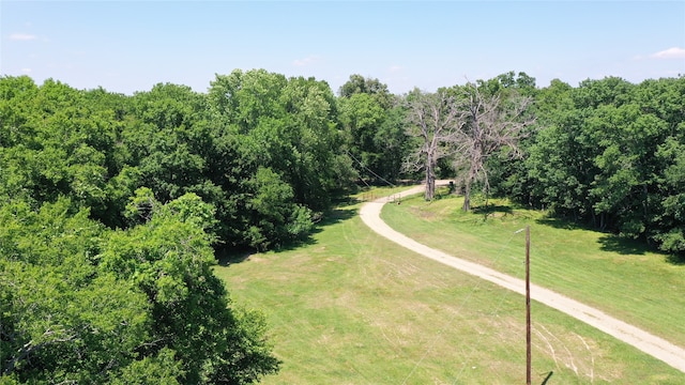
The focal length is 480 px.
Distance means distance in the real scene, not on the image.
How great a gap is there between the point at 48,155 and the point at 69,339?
17938mm

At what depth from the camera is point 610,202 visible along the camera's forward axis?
44.2 meters

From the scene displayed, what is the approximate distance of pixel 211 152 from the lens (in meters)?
47.7

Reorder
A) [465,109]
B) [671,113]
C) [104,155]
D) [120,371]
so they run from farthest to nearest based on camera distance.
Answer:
1. [465,109]
2. [671,113]
3. [104,155]
4. [120,371]

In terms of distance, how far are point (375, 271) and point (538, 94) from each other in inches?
1906

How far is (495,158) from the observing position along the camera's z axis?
61000mm

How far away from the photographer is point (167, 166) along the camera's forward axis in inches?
1677

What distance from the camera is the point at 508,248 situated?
46281mm

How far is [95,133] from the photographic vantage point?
33906 millimetres

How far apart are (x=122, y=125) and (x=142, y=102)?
207 inches

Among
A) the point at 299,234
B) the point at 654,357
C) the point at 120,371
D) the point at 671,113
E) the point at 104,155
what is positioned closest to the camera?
the point at 120,371

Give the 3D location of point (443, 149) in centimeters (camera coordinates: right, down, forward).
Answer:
(1444, -619, 6800)

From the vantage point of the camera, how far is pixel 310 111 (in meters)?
61.6

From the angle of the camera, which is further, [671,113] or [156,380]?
[671,113]

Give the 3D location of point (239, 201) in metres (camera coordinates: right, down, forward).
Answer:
(-10.47, 0.92, 48.28)

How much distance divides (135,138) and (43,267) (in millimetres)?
29706

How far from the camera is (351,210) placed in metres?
68.1

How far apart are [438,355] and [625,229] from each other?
27054 mm

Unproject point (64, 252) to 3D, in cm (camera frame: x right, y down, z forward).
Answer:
(-1000, 218, 1716)

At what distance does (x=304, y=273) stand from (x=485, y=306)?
16.2 metres

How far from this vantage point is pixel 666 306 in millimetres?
32844

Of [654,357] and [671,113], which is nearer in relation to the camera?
[654,357]

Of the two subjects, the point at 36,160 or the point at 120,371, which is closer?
the point at 120,371
